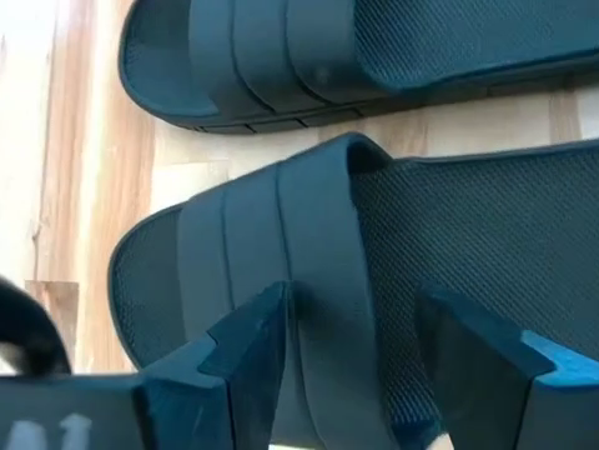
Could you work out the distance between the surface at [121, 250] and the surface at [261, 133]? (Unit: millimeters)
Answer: 79 millimeters
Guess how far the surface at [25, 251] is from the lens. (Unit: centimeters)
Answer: 23 centimeters
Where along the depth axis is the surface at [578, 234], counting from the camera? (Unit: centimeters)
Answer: 12 centimeters
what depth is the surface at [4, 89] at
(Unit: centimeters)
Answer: 26 centimeters
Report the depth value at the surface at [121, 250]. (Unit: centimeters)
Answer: 17 centimeters
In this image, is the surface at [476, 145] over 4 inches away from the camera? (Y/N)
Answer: Y
